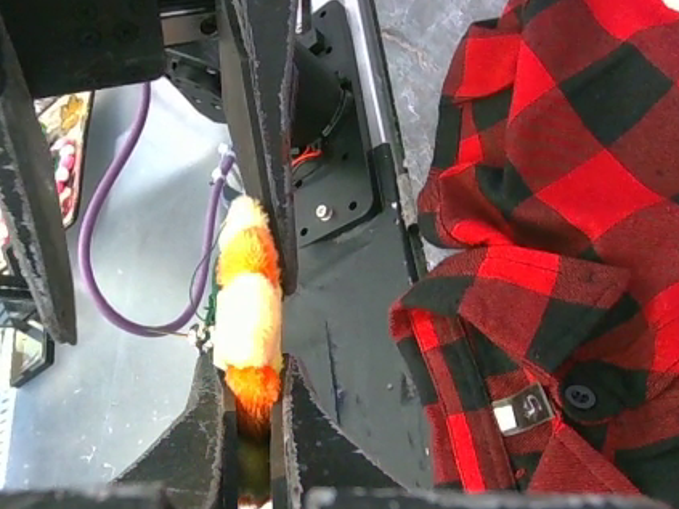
**Determine whether the brooch located at <244, 307> or the surface at <82, 39> is closer to the camera.**
The brooch located at <244, 307>

**Quick one: depth of the surface at <358, 50>?**
46.1 cm

**What's the z-distance of the surface at <658, 408> from the camera?**
26.2 cm

**How far does the surface at <185, 379> lie from the point of view of this shot?**
45.3 cm

**How far is the surface at <158, 435> from me, looking through this camera?**
45.0 cm

**Is the surface at <483, 291> farther from the camera than the surface at <272, 90>, or is it the other way around?**
The surface at <483, 291>

